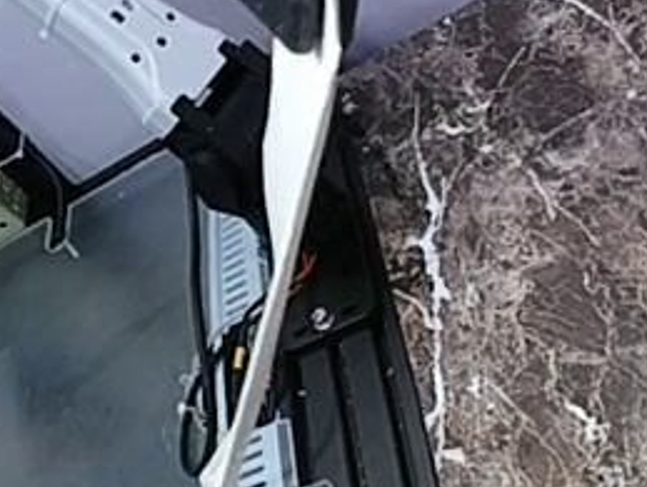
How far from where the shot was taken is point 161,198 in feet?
2.378

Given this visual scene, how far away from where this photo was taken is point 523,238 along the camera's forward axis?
508 millimetres

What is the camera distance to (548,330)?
0.460 m

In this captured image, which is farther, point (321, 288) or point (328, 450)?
point (321, 288)

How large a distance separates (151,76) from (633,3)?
34.9 centimetres

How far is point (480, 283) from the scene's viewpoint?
0.503m

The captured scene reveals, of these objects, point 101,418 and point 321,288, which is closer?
point 321,288

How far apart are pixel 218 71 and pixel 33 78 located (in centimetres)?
31.2

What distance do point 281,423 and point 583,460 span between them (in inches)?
7.30

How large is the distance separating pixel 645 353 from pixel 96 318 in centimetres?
42.4

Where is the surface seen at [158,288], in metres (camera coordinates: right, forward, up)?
(-0.127, 0.651, -0.035)

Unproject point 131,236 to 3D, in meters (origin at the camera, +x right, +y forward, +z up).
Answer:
(-0.162, 0.710, 0.006)

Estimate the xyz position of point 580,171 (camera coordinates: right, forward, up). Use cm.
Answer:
(16.0, 51.5, 4.3)

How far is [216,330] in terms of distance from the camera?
1.923 ft

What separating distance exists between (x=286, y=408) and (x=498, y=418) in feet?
0.447

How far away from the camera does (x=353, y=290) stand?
21.23 inches

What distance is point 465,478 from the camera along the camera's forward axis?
0.431 metres

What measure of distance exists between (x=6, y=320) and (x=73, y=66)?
238 mm

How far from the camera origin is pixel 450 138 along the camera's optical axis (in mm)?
593

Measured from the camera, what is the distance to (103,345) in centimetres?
64.0

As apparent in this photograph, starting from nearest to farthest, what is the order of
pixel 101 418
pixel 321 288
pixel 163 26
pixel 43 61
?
pixel 163 26
pixel 321 288
pixel 101 418
pixel 43 61

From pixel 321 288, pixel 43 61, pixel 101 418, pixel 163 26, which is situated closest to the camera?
pixel 163 26
